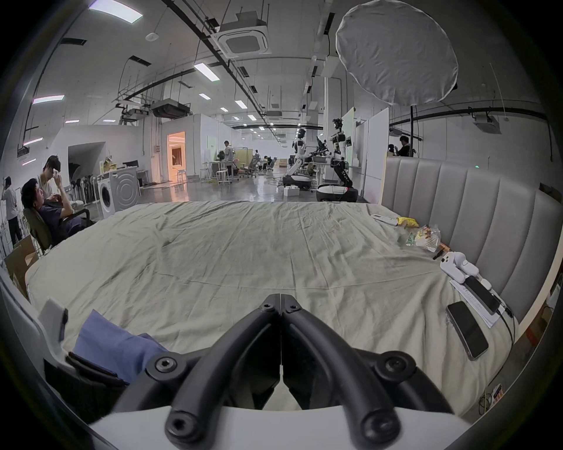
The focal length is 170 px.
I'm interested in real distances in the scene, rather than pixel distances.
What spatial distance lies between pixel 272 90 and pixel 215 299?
8.244 meters

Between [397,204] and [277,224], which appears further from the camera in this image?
[397,204]

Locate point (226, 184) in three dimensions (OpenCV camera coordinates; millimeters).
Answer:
(-1826, -1336, 5182)

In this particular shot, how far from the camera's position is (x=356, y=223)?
70.7cm

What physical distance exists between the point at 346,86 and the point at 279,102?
10.440 feet

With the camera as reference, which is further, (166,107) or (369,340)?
(166,107)

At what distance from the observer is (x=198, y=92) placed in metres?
5.029

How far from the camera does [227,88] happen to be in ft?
17.061

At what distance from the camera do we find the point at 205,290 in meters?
0.320

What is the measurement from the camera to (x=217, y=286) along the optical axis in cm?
33.8

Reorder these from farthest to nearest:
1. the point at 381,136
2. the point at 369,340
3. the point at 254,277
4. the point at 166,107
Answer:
1. the point at 166,107
2. the point at 381,136
3. the point at 254,277
4. the point at 369,340

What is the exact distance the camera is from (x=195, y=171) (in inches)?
247.60

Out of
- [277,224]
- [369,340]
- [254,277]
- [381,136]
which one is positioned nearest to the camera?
[369,340]

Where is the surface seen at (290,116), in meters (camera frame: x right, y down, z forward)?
(0.409, -4.969, 6.553)

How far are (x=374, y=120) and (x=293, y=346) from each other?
11.585ft

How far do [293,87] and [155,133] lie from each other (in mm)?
6345

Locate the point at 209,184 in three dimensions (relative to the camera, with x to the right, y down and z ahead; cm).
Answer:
(-249.2, -140.8, 532.3)

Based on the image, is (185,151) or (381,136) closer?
(381,136)

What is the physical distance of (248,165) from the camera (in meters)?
6.379

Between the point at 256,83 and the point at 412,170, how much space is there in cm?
767.6

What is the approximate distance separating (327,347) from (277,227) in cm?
60.4

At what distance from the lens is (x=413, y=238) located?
53.0 cm

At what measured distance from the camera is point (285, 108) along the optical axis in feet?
21.063
